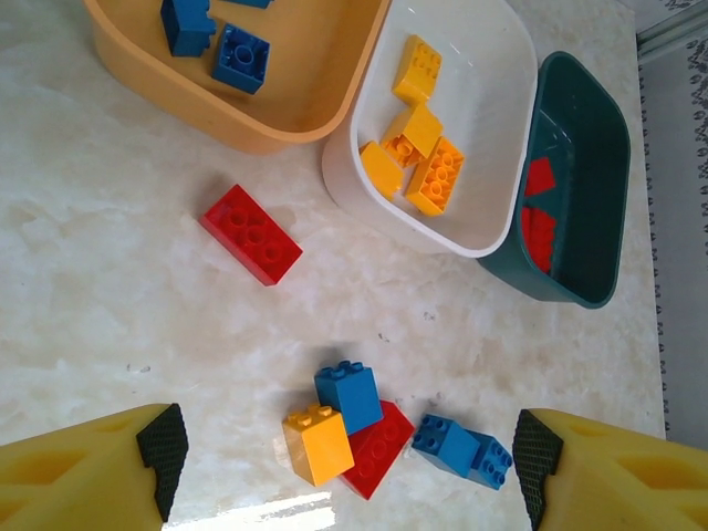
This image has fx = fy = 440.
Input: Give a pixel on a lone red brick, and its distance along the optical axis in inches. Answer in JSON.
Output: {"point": [250, 233], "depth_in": 11.3}
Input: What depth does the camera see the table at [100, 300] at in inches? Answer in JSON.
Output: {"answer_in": 10.0}
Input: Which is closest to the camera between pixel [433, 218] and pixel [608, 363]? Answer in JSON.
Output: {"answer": "pixel [433, 218]"}
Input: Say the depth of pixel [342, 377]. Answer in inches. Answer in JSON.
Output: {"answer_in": 11.8}
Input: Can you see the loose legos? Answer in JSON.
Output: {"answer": true}
